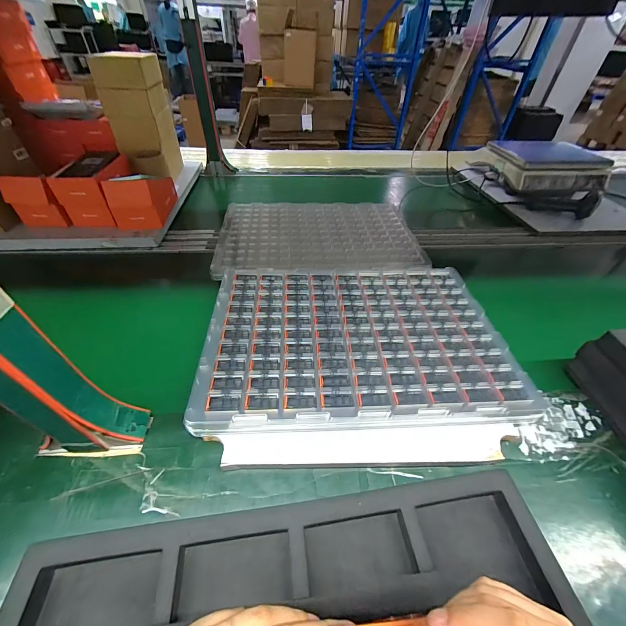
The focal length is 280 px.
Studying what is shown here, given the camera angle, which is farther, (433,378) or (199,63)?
(199,63)

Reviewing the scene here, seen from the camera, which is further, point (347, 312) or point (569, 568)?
point (347, 312)

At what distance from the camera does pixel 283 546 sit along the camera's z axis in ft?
0.93

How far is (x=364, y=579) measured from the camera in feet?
0.89

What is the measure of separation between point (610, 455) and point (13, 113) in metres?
1.32

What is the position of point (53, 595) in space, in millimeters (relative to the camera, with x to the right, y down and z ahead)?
(-231, 252, 254)

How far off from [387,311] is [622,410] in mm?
331

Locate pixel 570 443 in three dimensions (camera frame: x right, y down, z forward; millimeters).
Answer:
(344, 175, 380)

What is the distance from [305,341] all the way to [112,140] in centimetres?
82.3

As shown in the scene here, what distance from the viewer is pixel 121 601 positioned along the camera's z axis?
0.25 meters

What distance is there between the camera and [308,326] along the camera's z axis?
447 mm

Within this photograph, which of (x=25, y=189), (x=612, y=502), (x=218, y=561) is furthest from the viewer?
(x=25, y=189)

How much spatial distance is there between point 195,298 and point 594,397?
86.8 cm

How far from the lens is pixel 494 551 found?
0.29 metres

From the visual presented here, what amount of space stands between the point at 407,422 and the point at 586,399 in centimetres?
29.9

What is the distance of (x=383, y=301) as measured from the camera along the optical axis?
1.639 ft

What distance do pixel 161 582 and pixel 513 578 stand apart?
12.91 inches

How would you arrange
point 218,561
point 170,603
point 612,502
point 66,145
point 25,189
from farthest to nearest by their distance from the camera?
point 66,145
point 25,189
point 612,502
point 218,561
point 170,603

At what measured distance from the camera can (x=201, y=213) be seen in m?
1.06

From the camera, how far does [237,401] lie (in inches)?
13.83

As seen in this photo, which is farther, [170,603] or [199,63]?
[199,63]

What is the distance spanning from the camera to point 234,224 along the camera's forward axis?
673mm

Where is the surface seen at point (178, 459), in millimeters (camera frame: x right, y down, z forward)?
(-163, 178, 345)
